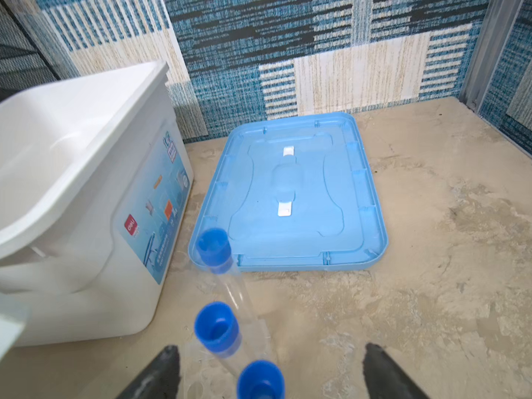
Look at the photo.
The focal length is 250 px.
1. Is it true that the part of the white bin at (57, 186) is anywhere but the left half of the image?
no
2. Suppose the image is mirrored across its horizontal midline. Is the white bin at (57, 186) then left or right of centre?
left
